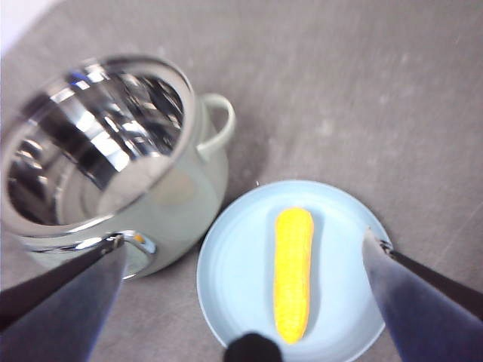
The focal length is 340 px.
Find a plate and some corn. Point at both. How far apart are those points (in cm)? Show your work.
Plate: at (235, 262), depth ~ 37.7 cm
Corn: at (294, 224), depth ~ 34.9 cm
Offset across the image ~ 7.6 cm
Depth offset = 37.7 - 34.9 = 2.8 cm
Total distance = sqrt(offset across the image**2 + depth offset**2) = sqrt(7.6**2 + 2.8**2) = 8.1 cm
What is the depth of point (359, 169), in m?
0.413
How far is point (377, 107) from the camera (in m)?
0.459
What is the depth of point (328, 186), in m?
0.380
